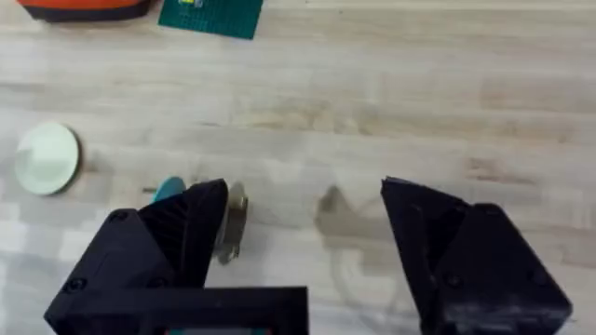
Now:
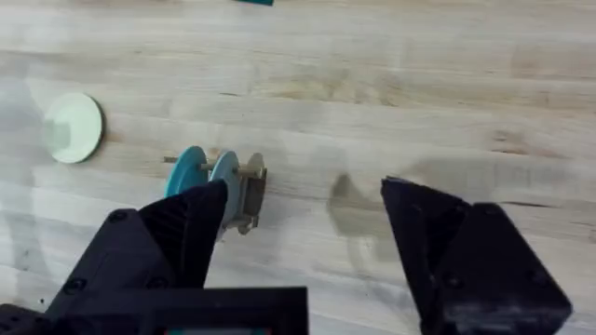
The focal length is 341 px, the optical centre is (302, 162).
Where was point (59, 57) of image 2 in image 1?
[36, 87]
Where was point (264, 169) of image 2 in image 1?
[245, 198]
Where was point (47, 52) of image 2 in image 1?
[24, 82]
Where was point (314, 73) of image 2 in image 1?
[294, 103]
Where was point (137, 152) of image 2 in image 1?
[115, 182]
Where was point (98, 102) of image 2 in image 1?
[75, 132]
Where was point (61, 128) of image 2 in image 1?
[36, 158]
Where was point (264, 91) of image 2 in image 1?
[246, 121]
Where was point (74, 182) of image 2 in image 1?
[47, 215]
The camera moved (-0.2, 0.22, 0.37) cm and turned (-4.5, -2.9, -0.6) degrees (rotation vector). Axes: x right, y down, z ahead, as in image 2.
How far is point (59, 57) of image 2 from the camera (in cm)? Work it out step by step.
Same point in image 1: (36, 87)
Lens distortion: small
Without the rotation = (36, 87) rotated by (4.5, 2.9, 0.6) degrees = (59, 59)
Disparity in y = 59 - 57 = 2 px, too small to triangulate
Depth ~ 57.6 cm
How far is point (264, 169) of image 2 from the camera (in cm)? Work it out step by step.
Same point in image 1: (245, 198)
Lens distortion: small
Without the rotation = (245, 198) rotated by (4.5, 2.9, 0.6) degrees = (263, 170)
Disparity in x = 263 - 264 = -1 px, too small to triangulate
Depth ~ 47.4 cm
